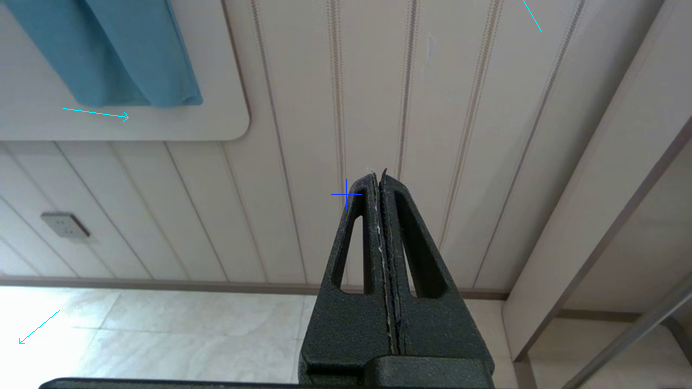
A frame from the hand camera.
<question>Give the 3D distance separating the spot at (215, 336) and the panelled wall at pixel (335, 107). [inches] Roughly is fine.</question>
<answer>28 inches.</answer>
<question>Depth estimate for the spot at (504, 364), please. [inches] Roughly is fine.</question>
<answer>35 inches.</answer>
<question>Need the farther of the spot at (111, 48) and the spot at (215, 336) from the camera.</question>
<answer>The spot at (215, 336).</answer>
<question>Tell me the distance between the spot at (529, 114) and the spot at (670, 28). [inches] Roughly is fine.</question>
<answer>8 inches.</answer>
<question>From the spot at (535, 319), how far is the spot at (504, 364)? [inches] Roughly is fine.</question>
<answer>7 inches.</answer>
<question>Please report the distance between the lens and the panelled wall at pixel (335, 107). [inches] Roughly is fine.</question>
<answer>25 inches.</answer>
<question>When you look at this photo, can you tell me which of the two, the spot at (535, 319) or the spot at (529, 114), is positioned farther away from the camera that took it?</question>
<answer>The spot at (535, 319).</answer>
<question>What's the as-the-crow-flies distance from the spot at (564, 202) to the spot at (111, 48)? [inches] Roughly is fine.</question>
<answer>33 inches.</answer>
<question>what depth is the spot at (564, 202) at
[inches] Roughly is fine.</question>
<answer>27 inches.</answer>
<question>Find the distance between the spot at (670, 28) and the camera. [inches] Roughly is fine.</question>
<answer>18 inches.</answer>
